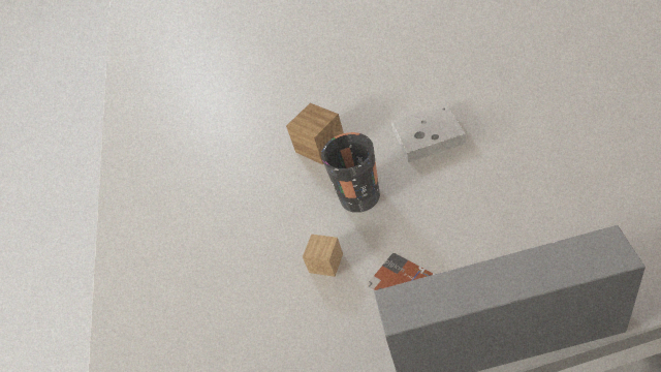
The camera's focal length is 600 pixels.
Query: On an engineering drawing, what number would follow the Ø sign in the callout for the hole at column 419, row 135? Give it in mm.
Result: 15
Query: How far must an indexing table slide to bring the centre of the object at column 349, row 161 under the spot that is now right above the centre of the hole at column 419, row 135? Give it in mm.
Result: 119
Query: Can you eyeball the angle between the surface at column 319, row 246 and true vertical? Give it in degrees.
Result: 90
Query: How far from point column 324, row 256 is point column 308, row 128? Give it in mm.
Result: 206
